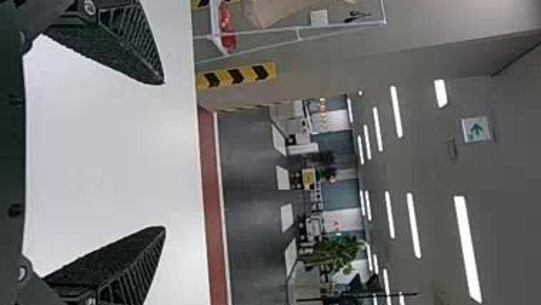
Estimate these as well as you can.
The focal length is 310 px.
Who is nearer to the camera, the spot at pixel x=483, y=217 or the spot at pixel x=526, y=235?
[A] the spot at pixel x=483, y=217
[B] the spot at pixel x=526, y=235
Answer: [B] the spot at pixel x=526, y=235
Is it the case that the spot at pixel x=467, y=9 lies farther from the camera than the spot at pixel x=424, y=101?
[A] Yes
[B] No
Answer: [B] No
What's the distance from my viewpoint to the spot at pixel x=220, y=250?
[A] 4.31 meters
[B] 3.06 meters
Answer: [B] 3.06 meters
If I drew a straight line from the spot at pixel x=483, y=217 to the spot at pixel x=526, y=235, how long would it be?
[A] 2.09 meters
[B] 1.22 meters
[C] 0.72 meters
[D] 3.56 meters
Answer: [C] 0.72 meters
Find the depth of the spot at pixel x=453, y=284.
[A] 2.07 meters
[B] 17.78 meters
[C] 8.69 meters
[D] 4.25 meters
Answer: [D] 4.25 meters
What distance is the spot at pixel x=296, y=70 from the camera at?
[A] 8.15 meters
[B] 5.33 meters
[C] 2.28 meters
[D] 3.49 meters
Answer: [C] 2.28 meters
I'm wondering how far the spot at pixel x=220, y=250 is from the spot at pixel x=424, y=101.
[A] 6.23 meters
[B] 3.68 meters
Answer: [B] 3.68 meters
